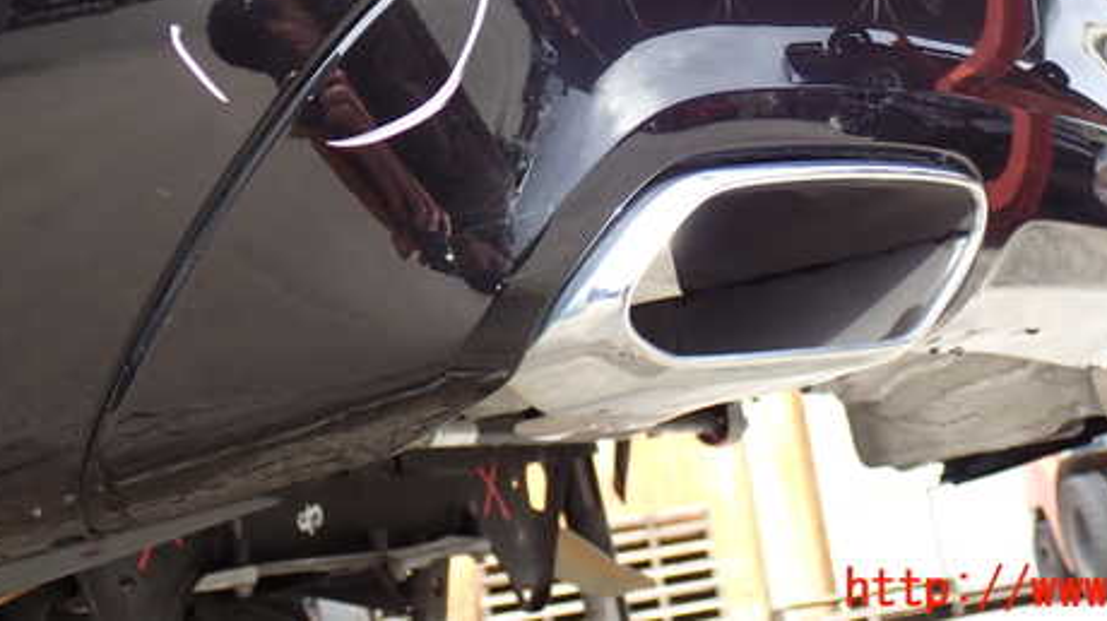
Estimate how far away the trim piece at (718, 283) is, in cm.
95.5
